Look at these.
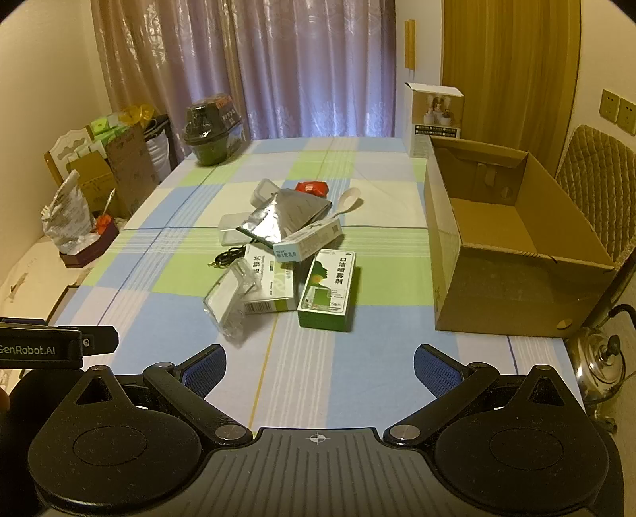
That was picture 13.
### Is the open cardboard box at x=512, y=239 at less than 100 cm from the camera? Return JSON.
{"result": true}

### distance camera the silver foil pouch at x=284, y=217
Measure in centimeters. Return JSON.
{"result_cm": 44.8}

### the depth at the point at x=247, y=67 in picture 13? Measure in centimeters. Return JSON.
{"result_cm": 131.8}

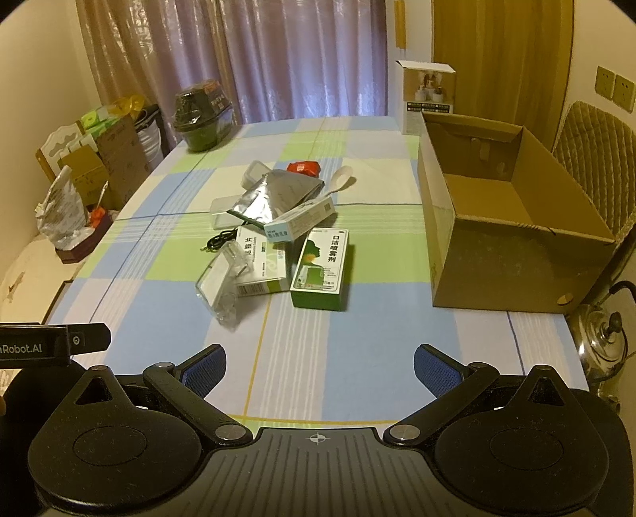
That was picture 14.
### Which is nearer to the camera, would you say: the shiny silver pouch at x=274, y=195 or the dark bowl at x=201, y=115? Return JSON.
{"result": "shiny silver pouch"}

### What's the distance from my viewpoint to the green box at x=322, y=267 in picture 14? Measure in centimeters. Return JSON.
{"result_cm": 35.6}

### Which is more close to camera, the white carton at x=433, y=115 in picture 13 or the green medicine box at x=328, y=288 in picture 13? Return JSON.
{"result": "green medicine box"}

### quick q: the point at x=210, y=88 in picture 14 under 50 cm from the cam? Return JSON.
{"result": false}

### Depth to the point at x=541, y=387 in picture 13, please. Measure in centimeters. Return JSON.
{"result_cm": 6.8}

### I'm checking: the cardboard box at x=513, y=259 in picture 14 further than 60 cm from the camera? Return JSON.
{"result": false}

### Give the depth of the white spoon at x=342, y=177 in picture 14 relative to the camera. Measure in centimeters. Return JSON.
{"result_cm": 53.5}

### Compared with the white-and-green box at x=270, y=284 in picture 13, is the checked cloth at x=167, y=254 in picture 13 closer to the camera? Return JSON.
{"result": false}

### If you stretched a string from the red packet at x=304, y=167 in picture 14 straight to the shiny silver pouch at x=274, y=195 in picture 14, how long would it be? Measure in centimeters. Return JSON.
{"result_cm": 15.8}

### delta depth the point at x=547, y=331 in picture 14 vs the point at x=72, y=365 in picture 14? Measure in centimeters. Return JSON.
{"result_cm": 16.4}

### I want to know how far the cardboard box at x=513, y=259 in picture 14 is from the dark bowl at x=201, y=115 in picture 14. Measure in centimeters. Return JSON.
{"result_cm": 73.2}

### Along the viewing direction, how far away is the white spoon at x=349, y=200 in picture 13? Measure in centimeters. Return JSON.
{"result_cm": 55.0}

